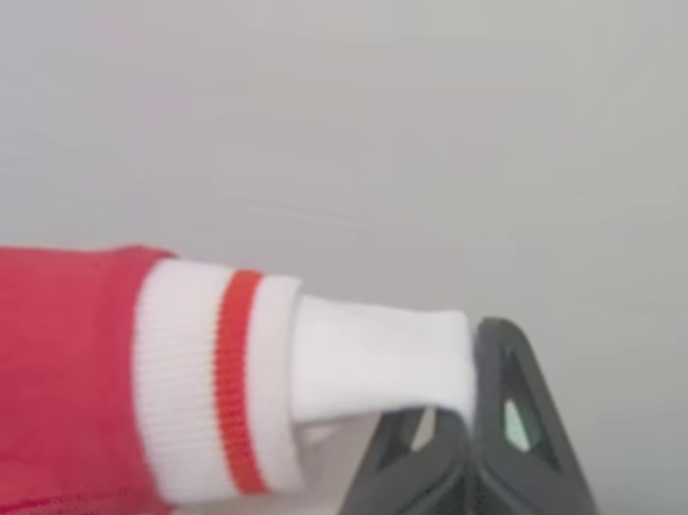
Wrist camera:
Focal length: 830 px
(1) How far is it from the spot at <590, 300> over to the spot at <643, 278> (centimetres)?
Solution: Approximately 2.8 centimetres.
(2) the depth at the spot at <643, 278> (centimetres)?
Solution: It's roughly 36.3 centimetres from the lens.
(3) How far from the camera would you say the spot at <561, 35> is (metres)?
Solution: 0.310 metres, roughly.
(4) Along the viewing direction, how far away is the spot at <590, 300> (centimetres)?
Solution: About 37.9 centimetres from the camera.
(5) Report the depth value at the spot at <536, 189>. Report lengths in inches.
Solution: 13.9 inches or so.
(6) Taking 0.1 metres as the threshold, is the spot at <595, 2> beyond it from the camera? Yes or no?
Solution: yes
